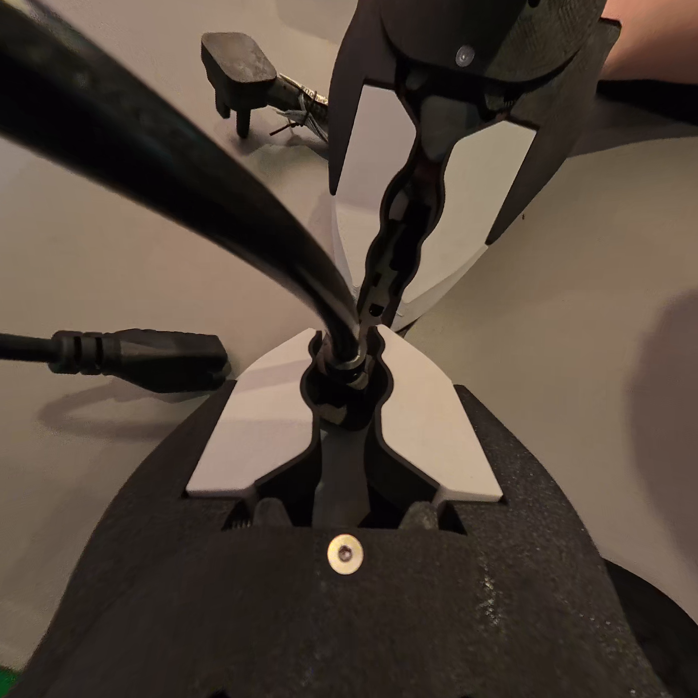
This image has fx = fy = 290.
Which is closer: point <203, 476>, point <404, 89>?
point <203, 476>
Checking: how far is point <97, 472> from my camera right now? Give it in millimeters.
155 mm
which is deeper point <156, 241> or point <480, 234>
point <156, 241>
